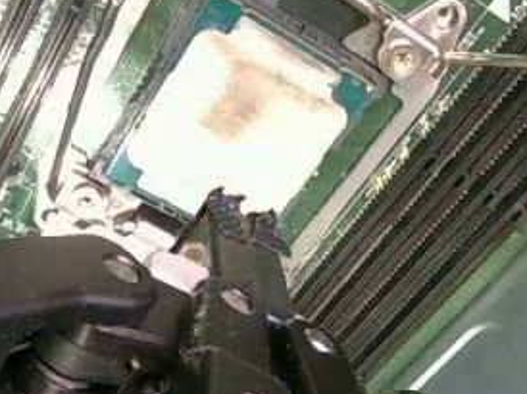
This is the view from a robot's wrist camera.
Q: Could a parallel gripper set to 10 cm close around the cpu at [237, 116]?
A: Yep.
